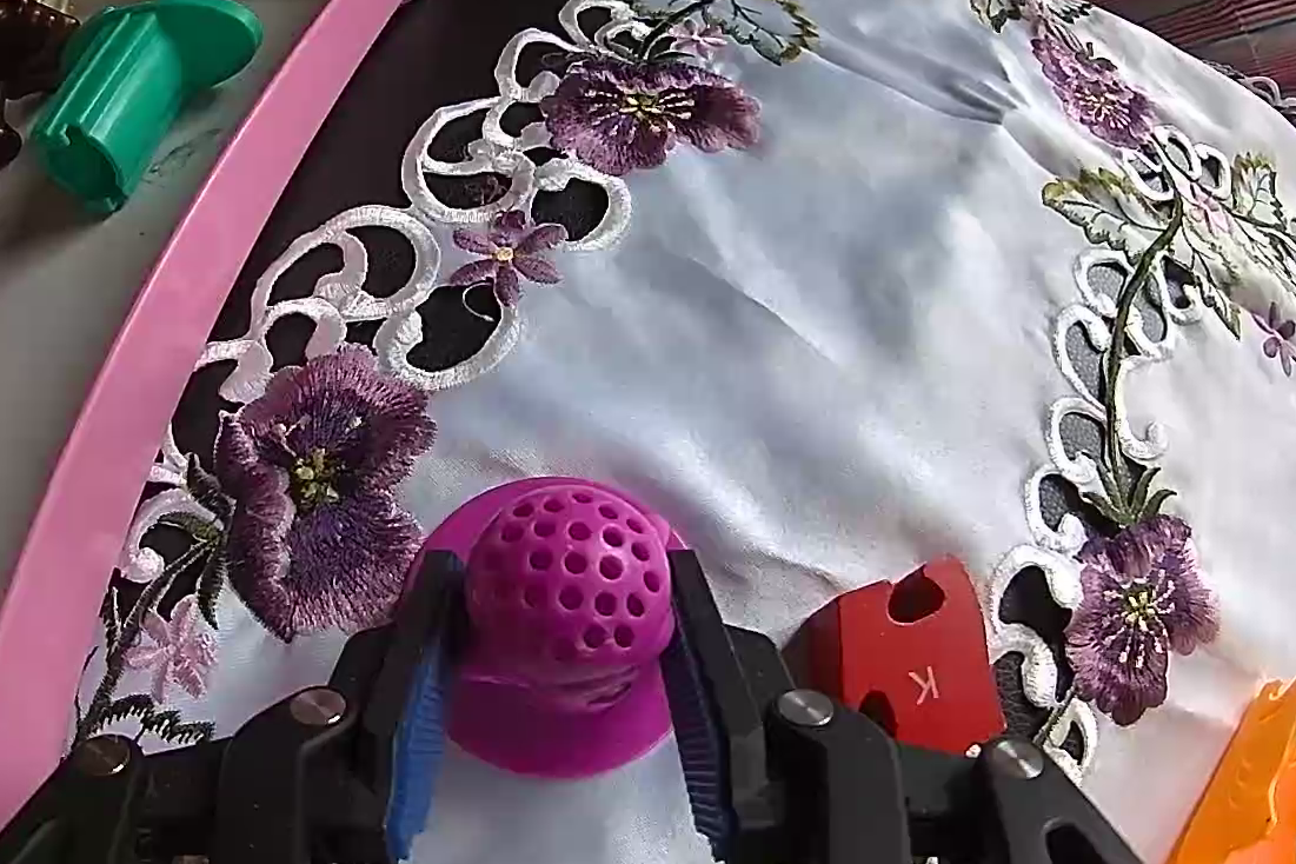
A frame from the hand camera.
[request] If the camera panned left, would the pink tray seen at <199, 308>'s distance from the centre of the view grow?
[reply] no
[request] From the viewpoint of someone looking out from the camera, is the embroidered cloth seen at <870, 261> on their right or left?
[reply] right
